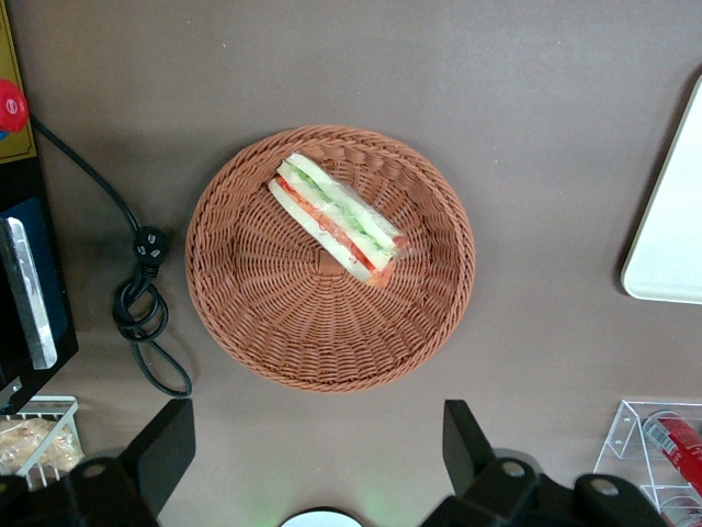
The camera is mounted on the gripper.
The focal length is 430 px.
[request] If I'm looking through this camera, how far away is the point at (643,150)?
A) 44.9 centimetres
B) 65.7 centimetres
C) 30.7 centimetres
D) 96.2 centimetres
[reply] A) 44.9 centimetres
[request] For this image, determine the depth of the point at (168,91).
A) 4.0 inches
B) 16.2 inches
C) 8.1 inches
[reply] B) 16.2 inches
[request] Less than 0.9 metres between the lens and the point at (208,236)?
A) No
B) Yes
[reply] B) Yes
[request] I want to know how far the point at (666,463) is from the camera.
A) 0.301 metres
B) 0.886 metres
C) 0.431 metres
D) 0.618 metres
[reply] D) 0.618 metres
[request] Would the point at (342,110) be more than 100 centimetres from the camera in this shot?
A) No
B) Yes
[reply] A) No
